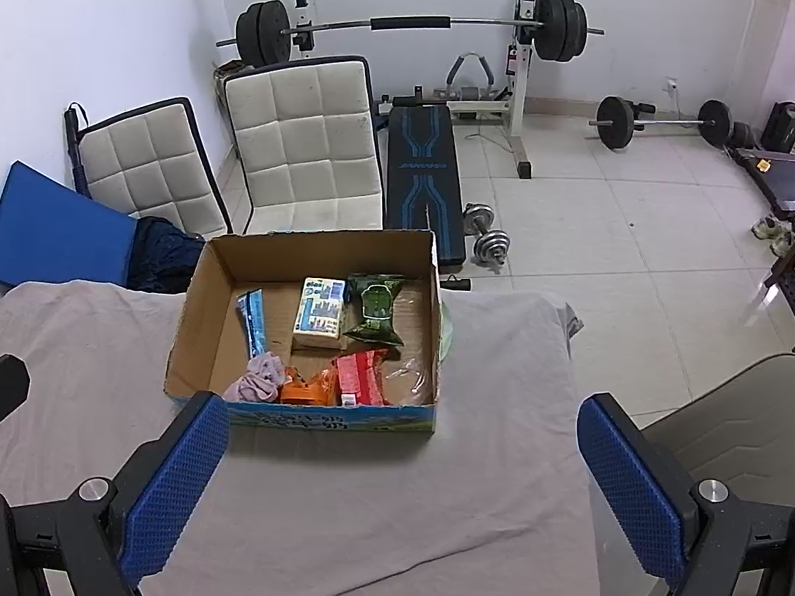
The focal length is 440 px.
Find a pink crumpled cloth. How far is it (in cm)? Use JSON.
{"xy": [261, 377], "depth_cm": 51.8}
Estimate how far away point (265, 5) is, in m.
1.517
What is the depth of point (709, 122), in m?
2.078
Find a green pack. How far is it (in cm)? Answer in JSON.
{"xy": [377, 307], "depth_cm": 57.8}
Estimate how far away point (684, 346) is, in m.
1.339
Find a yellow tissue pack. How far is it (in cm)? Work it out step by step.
Pixel: (321, 314)
Opposite edges: (317, 347), (321, 277)
Size in the image = sqrt((321 - 317)^2 + (347 - 277)^2) = 70 px
Real size ≈ 9.9 cm
Depth = focal length * real size / size in the image = 440 * 9.9 / 70 = 62.2 cm
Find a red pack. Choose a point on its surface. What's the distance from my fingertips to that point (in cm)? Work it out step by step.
Where the fingertips would meet: pixel (406, 390), depth ≈ 12.9 cm
Red pack: pixel (359, 377), depth ≈ 53.4 cm
Forward = object depth - fingertip depth = 53.4 - 12.9 = 40.5 cm
Right of the fingertips ≈ -5.4 cm
Down from the fingertips ≈ 9.7 cm
Distance = sqrt(forward^2 + right^2 + down^2) = sqrt(40.5^2 + (-5.4)^2 + 9.7^2) = 42.0 cm
